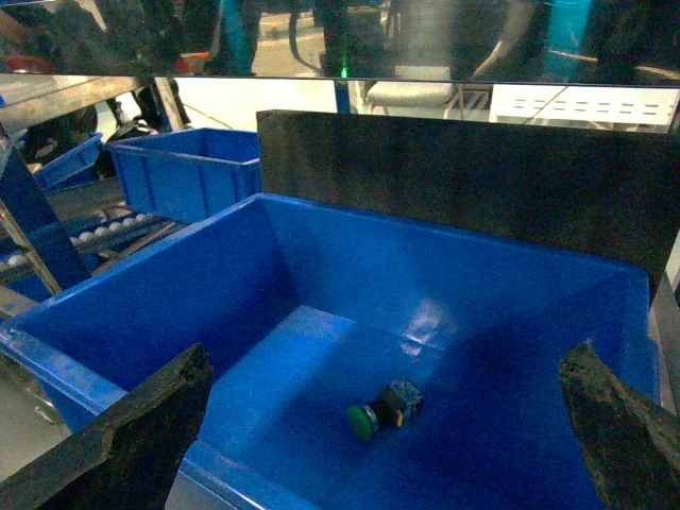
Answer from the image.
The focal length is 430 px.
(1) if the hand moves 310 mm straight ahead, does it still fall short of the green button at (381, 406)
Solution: No
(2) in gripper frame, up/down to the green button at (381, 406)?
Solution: Go 272 mm down.
